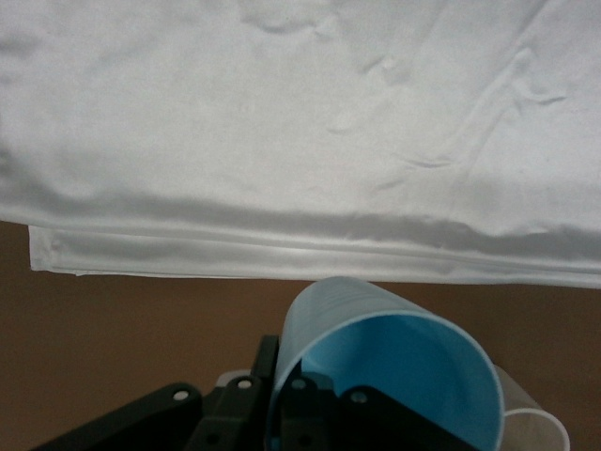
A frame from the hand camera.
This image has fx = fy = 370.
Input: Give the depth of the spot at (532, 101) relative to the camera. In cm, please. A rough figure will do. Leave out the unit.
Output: 34
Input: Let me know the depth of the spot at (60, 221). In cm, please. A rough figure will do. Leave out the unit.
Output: 34
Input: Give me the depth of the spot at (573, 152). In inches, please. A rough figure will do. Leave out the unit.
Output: 14
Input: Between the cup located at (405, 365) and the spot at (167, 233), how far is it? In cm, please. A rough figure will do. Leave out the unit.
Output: 25
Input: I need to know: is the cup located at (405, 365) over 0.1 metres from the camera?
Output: yep
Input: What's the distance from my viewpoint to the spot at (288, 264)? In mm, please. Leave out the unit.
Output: 358
